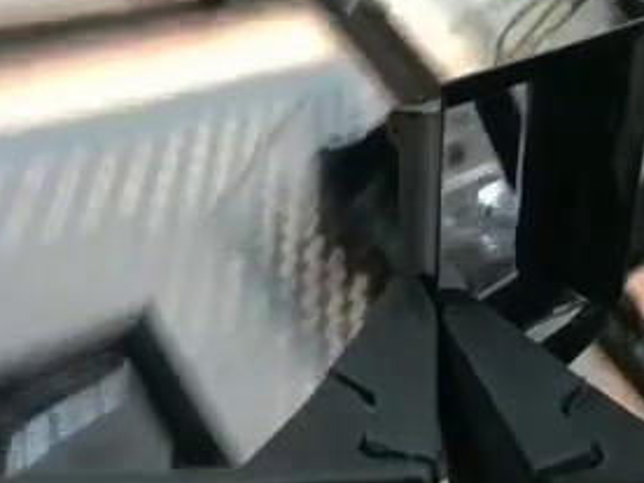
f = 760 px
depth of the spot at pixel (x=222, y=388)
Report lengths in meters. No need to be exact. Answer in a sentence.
The depth of the spot at pixel (x=222, y=388) is 0.27 m.

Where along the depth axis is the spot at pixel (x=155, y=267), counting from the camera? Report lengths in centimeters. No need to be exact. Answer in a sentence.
The depth of the spot at pixel (x=155, y=267) is 28 cm.

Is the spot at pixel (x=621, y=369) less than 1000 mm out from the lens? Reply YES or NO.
YES.

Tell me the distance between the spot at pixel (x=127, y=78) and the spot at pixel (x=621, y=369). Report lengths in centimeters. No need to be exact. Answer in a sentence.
distance from the spot at pixel (x=127, y=78) to the spot at pixel (x=621, y=369) is roughly 49 cm

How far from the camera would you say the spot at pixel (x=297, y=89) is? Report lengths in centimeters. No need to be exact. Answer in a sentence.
The camera is separated from the spot at pixel (x=297, y=89) by 37 cm.

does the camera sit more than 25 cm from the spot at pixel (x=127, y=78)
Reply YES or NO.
YES.

